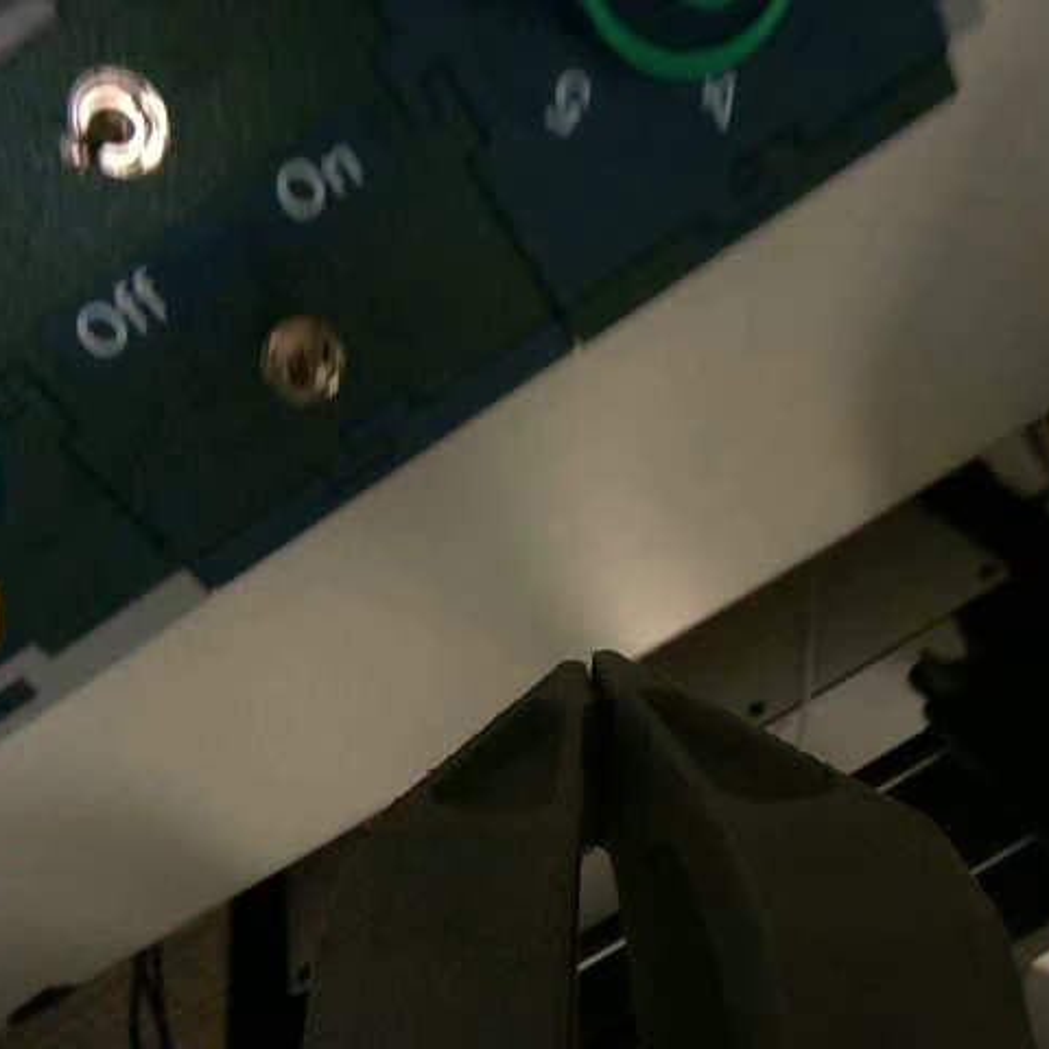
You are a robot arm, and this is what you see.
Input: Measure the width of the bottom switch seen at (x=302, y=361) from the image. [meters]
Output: about 0.017 m
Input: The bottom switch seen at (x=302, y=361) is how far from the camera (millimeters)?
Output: about 193 mm
